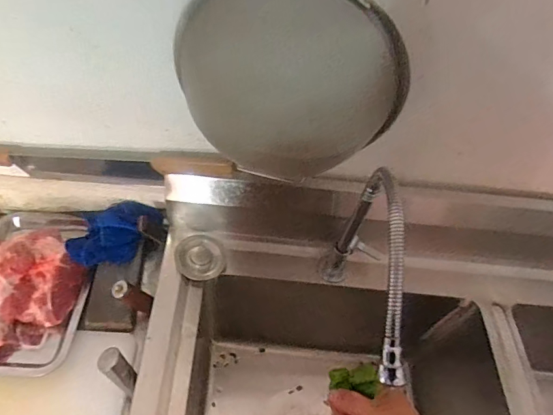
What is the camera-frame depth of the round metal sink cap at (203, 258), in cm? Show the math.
Opposite edges: (174, 258), (226, 258)
Physical size across the line of sight: about 8.6 cm
Apparent size = 226 - 174 = 52 px
Focal length: about 420 px
Depth = focal length * physical size / apparent size = 420 * 8.6 / 52 = 69.5 cm
